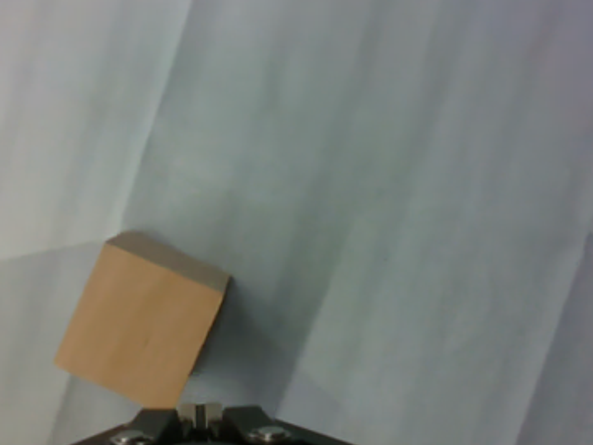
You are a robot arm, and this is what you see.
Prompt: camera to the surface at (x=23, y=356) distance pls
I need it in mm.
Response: 375 millimetres.

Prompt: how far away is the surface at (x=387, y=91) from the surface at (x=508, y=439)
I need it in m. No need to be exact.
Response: 0.19 metres.

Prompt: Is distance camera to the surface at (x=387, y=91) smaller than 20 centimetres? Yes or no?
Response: No.

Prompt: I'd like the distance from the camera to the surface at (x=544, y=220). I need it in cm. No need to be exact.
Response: 39 centimetres.

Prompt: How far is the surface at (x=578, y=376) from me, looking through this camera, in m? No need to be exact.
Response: 0.40 metres.

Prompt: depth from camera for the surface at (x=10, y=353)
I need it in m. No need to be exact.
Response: 0.37 metres.

